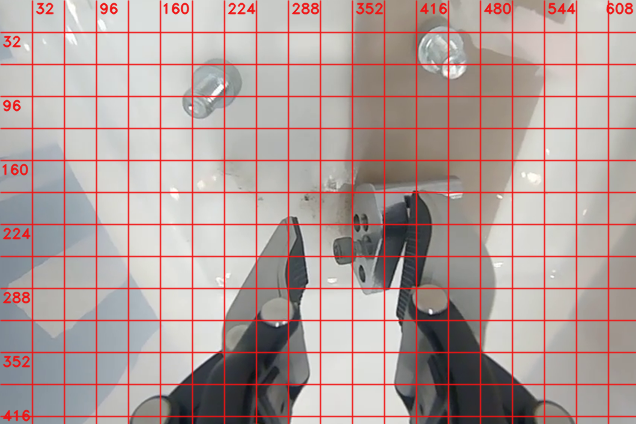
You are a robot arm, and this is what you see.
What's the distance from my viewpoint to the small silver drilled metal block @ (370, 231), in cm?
12.5 centimetres
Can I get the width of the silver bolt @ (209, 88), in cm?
1.2 centimetres
